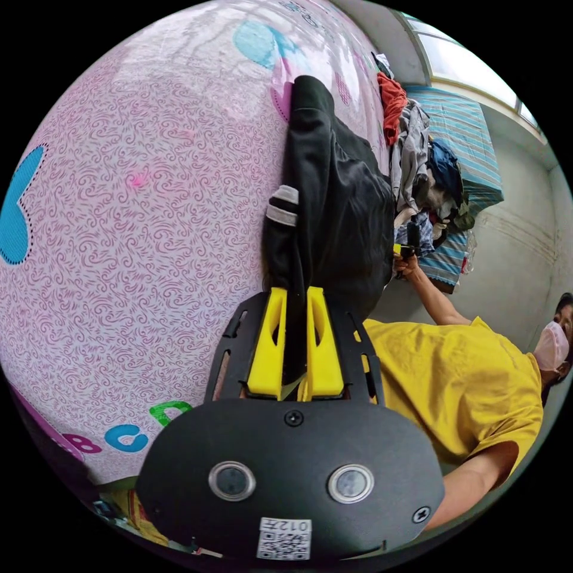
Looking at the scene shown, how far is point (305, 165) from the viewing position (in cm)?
14.1

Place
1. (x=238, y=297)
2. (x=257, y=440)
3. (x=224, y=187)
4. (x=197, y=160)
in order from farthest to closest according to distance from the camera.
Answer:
(x=238, y=297)
(x=224, y=187)
(x=197, y=160)
(x=257, y=440)

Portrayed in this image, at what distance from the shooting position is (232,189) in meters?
0.132

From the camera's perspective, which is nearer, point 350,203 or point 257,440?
point 257,440

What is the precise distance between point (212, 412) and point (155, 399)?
14.6cm

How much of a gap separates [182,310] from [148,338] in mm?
40

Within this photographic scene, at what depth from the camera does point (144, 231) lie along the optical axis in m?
0.091

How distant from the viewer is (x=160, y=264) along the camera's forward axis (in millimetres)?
107

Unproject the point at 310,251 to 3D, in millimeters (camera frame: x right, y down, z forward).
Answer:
(22, -42, 166)

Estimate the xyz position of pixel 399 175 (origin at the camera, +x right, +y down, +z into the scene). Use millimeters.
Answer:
(533, -562, 581)

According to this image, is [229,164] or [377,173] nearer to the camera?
[229,164]

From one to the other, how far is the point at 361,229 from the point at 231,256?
184mm

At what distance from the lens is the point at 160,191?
3.53 inches

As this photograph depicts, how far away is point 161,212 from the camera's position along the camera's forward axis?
96 mm

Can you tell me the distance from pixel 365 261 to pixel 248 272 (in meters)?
0.191

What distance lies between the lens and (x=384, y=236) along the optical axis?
36.3 cm

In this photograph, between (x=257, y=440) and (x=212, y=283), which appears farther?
(x=212, y=283)

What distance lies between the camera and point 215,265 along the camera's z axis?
0.467 feet

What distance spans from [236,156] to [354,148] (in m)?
0.251

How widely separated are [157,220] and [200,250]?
0.145 feet

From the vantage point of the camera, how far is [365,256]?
0.252m

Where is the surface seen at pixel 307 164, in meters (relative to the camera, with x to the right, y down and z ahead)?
(0.020, -0.130, 0.142)

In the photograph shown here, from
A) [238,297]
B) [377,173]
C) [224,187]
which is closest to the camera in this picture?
[224,187]
